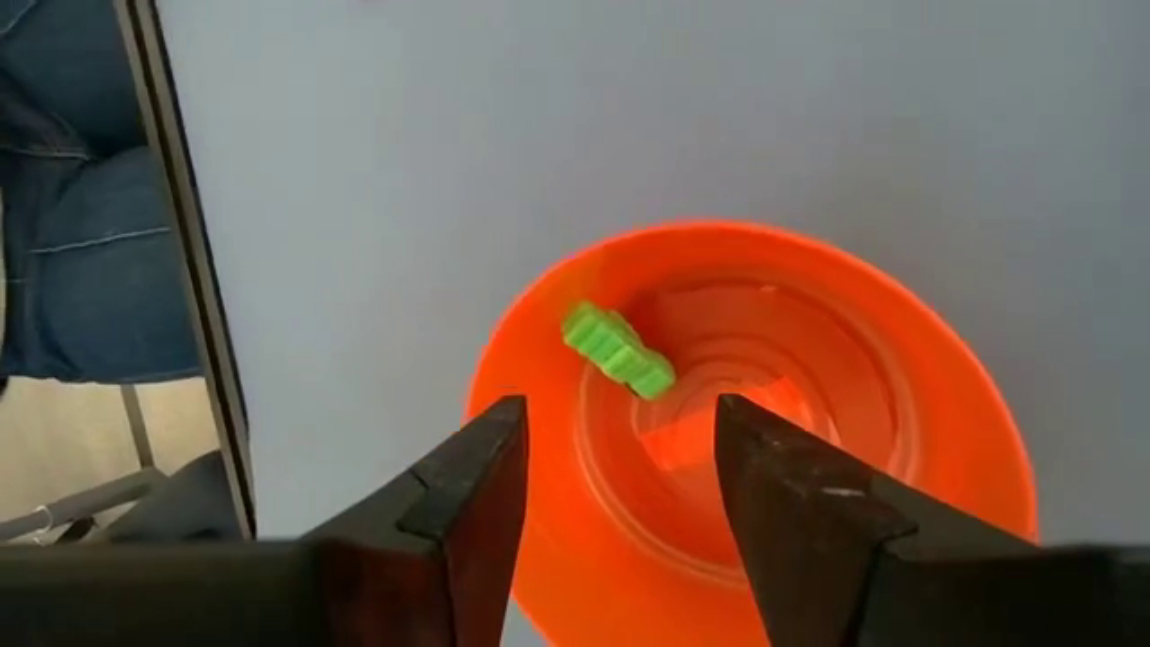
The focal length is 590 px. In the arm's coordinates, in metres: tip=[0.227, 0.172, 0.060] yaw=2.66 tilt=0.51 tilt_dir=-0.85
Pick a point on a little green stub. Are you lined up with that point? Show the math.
Little green stub: at (601, 335)
Spot straight below the gripper: (706, 355)
Gap right in the picture: about -0.021 m
Gap up in the picture: about 0.007 m
Picture right, in the arm's axes = (cos(yaw), sin(yaw)) = (cos(2.66), sin(2.66)) = (-0.886, 0.463)
Picture up, in the arm's axes = (-sin(yaw), cos(yaw)) = (-0.463, -0.886)
Move = gap right * picture right + gap up * picture up = -0.021 * (-0.886, 0.463) + 0.007 * (-0.463, -0.886) = (0.015, -0.016) m
Goal = tip + move = (0.227, 0.172) + (0.015, -0.016) = (0.242, 0.156) m
Length of the move = sqrt(0.015^2 + (-0.016)^2) = 0.022 m
Lined up (within 0.02 m)? 0.022 >= 0.02, so no
